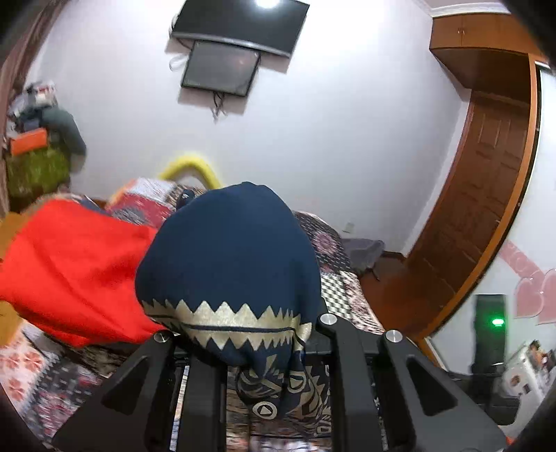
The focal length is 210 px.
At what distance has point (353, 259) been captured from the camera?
4.659 ft

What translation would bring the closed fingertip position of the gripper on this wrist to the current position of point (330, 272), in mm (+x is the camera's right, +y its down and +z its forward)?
(160, 108, 485)

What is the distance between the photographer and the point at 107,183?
112.2 centimetres

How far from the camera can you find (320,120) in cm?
121.6

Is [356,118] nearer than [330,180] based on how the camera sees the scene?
Yes

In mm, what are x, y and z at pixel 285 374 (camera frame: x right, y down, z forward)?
(3, 60, 71)

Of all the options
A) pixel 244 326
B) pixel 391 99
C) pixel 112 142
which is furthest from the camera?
pixel 391 99

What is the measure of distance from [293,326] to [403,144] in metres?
1.77

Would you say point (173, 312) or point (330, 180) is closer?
point (173, 312)

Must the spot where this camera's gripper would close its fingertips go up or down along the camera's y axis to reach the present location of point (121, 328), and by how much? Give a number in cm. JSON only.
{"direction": "down", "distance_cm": 7.1}

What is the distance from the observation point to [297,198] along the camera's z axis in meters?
1.48

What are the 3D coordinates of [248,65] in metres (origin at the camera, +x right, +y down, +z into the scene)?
(-0.156, -0.865, 0.919)

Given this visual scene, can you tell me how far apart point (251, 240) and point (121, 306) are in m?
0.21

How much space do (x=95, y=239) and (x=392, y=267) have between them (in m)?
2.13

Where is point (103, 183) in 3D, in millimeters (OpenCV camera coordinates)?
(-1231, -293, 1109)

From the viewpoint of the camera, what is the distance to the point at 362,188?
152.9 cm

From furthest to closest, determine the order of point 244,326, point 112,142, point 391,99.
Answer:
point 391,99 > point 112,142 > point 244,326

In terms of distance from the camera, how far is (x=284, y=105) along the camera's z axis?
1136 millimetres

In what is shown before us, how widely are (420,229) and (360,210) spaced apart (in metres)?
0.80

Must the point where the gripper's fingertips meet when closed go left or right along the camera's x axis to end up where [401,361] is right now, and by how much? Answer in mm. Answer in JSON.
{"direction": "right", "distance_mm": 41}

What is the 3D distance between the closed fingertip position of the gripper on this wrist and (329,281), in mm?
492

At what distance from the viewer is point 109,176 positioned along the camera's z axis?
110.3cm

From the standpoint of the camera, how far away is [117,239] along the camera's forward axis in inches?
9.45

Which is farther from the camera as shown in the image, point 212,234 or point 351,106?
point 351,106

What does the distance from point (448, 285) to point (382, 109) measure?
1.53m

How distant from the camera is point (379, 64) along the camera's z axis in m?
1.04

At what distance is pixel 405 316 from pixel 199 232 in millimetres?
1665
